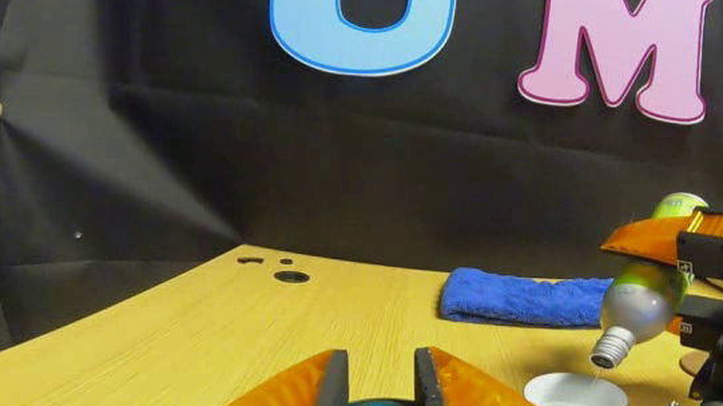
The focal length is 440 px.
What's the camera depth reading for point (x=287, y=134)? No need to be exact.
69 centimetres
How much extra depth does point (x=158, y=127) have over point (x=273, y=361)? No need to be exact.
28 centimetres
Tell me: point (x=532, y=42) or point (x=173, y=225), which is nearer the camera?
point (x=532, y=42)
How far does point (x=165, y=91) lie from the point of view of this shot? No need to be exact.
65 centimetres
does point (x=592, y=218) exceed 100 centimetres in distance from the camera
no
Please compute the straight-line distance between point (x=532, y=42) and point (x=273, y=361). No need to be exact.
62 centimetres
